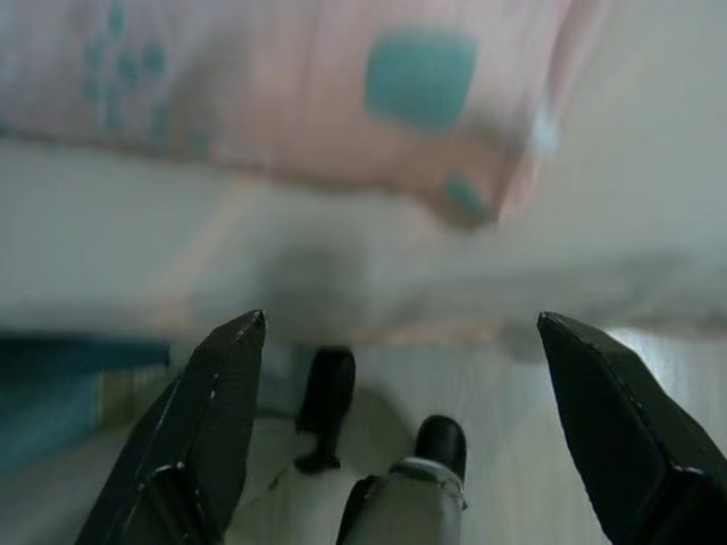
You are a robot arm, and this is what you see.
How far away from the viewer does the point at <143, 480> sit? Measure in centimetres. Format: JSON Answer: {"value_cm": 6.5}
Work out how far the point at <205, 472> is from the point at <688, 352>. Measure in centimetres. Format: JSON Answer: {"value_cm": 70.3}
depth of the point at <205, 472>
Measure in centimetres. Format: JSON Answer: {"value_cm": 7.3}
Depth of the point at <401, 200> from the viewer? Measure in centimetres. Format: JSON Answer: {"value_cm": 23.3}
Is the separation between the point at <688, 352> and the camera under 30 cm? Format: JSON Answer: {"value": false}
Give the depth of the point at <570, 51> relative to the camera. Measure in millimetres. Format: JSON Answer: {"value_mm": 217}
